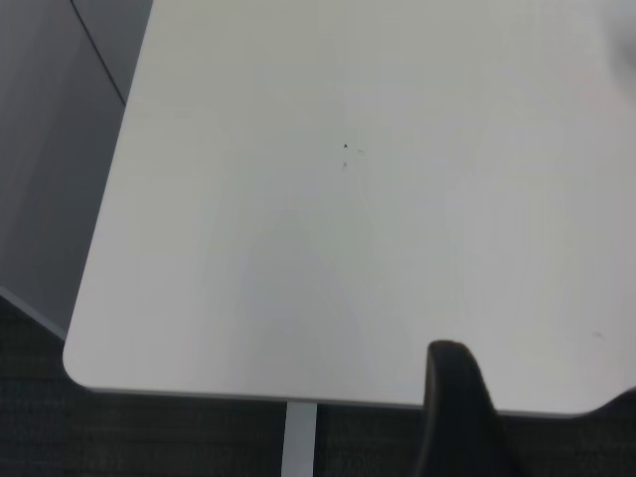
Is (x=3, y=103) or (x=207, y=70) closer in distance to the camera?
(x=207, y=70)

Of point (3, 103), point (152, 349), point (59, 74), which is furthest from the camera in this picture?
point (59, 74)

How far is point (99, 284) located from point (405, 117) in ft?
1.034

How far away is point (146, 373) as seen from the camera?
19.15 inches

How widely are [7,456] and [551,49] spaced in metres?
1.327

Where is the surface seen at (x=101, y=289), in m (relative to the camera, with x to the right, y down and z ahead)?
(-0.189, 0.037, 0.521)

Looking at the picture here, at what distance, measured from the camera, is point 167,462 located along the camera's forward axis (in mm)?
1305

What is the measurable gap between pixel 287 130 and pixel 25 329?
114.5 cm

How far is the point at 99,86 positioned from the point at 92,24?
0.102 m

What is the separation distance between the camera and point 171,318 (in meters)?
0.505

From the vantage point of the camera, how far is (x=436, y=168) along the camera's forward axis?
55.2cm

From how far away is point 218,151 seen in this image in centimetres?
57.6

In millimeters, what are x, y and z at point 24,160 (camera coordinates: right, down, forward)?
(-425, -121, 870)

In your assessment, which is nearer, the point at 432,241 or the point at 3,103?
the point at 432,241

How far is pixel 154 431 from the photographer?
1.334m

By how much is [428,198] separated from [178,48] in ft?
1.011

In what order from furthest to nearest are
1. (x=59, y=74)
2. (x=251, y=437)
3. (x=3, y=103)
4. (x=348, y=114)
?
(x=251, y=437) → (x=59, y=74) → (x=3, y=103) → (x=348, y=114)

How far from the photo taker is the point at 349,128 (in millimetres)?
577

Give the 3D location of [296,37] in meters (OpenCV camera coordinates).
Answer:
(-0.029, -0.215, 0.630)

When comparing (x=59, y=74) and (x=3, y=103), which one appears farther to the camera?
(x=59, y=74)

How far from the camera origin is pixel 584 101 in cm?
57.1

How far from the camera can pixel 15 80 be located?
2.725 ft

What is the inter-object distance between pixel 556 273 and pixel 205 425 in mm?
1014
